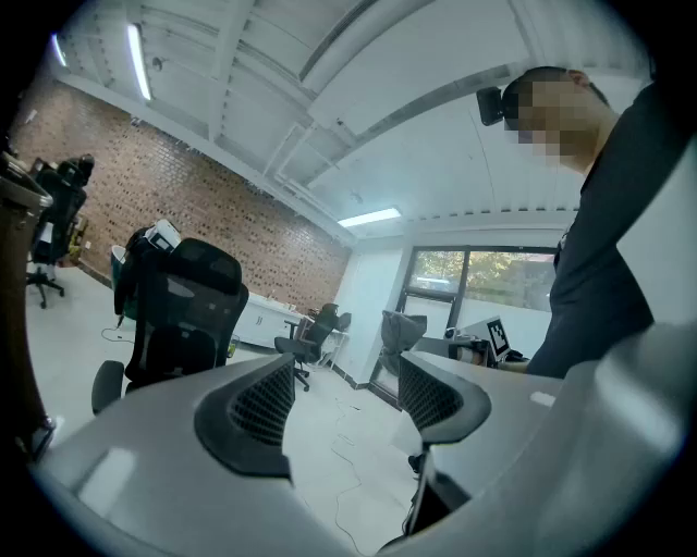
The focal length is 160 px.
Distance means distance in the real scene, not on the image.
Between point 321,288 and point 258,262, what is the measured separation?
1.382 meters

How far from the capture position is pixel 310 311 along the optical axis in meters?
3.248

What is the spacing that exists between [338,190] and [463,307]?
2.711m

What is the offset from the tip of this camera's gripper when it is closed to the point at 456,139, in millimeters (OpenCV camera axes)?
(1030, -1385, 1030)

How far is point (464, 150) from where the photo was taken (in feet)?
3.975

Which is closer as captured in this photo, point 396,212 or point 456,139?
point 456,139

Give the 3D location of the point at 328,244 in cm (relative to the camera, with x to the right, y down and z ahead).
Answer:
(-45.1, -71.2, 348.0)

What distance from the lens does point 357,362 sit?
101.96 inches

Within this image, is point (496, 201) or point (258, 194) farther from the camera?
point (258, 194)

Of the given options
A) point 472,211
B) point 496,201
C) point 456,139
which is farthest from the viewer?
point 472,211

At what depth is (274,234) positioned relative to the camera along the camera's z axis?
8.928ft

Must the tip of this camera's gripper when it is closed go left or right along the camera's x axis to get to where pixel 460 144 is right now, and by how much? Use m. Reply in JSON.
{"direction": "right", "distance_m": 1.081}

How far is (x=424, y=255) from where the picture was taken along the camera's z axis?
2.855m

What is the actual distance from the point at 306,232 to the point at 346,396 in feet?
9.584

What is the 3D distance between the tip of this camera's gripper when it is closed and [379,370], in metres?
3.000

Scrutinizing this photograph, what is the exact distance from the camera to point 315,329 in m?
2.267

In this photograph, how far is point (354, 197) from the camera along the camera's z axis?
2.122 meters

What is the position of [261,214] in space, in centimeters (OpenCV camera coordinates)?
(-150.1, -107.5, 253.9)

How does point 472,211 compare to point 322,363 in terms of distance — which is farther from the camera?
point 322,363

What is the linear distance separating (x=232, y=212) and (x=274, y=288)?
147.9 cm

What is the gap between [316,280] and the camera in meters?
3.351

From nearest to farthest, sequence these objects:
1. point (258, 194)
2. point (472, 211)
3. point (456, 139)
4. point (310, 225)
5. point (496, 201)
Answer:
1. point (456, 139)
2. point (496, 201)
3. point (472, 211)
4. point (258, 194)
5. point (310, 225)

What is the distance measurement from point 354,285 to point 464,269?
2.041 metres

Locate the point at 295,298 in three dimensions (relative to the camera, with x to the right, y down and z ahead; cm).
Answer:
(-103.2, 41.4, 306.8)

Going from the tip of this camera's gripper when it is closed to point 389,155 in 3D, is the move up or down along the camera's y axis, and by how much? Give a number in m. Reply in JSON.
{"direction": "up", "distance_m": 1.491}

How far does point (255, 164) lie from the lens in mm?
2295

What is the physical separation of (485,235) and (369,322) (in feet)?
7.720
